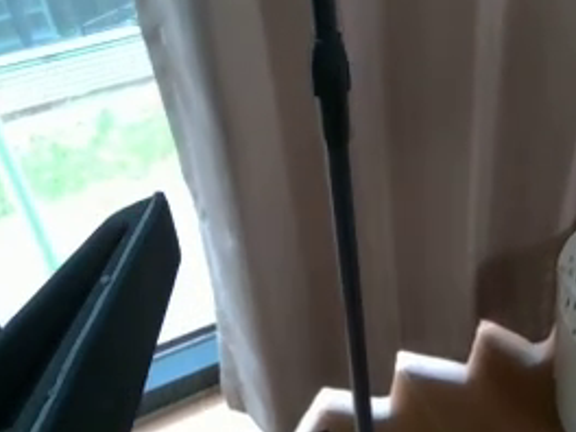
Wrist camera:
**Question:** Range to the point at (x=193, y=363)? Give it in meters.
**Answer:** 1.262 m

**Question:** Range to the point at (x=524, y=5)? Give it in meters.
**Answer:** 0.934 m

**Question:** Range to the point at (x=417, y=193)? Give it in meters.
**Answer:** 1.053 m

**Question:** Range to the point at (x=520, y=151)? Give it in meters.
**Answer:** 1.077 m

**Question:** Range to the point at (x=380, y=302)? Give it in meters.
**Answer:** 1.139 m

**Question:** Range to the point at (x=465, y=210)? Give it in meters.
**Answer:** 1.059 m

